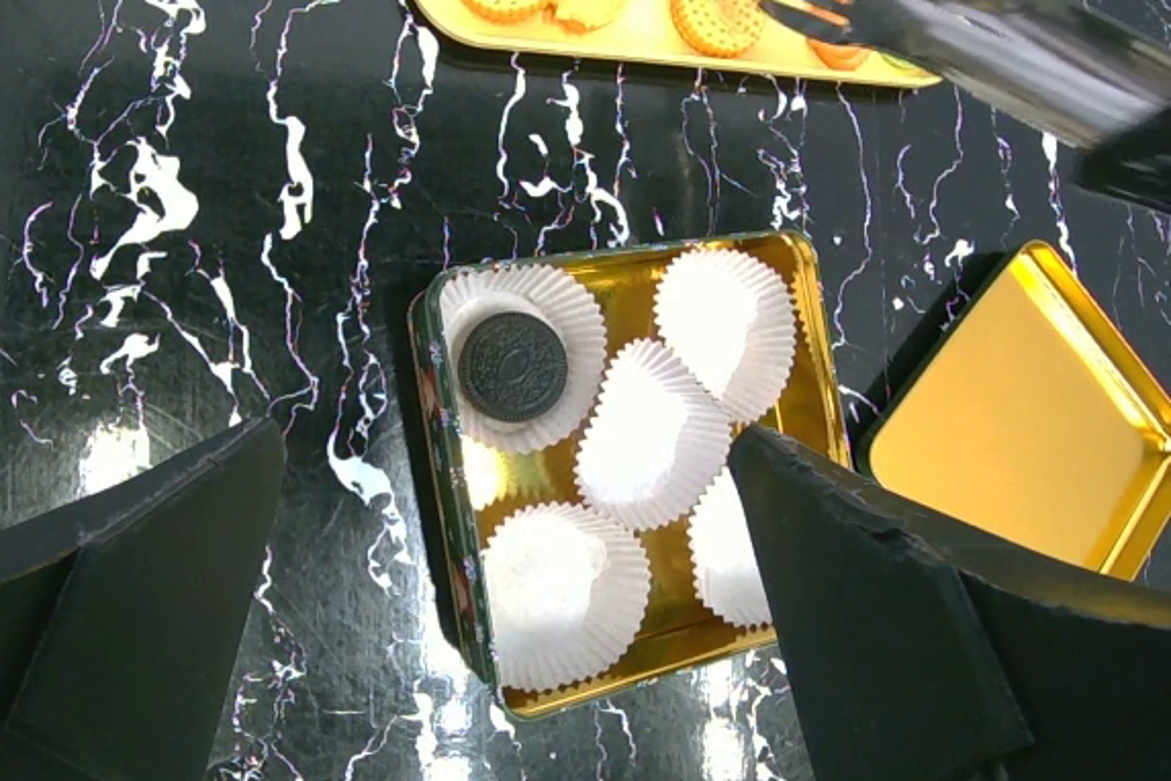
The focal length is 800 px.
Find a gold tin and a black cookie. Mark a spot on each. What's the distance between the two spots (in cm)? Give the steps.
Gold tin: pixel (683, 634), depth ≈ 33.1 cm
Black cookie: pixel (513, 356), depth ≈ 33.2 cm
Offset in the image plane ≈ 13.6 cm
Depth offset = 33.2 - 33.1 = 0.1 cm
Distance = √(offset in the image plane² + depth offset²) = √(13.6² + 0.1²) = 13.6 cm
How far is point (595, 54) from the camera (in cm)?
36.7
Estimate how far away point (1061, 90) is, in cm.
24.2
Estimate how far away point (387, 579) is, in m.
0.330
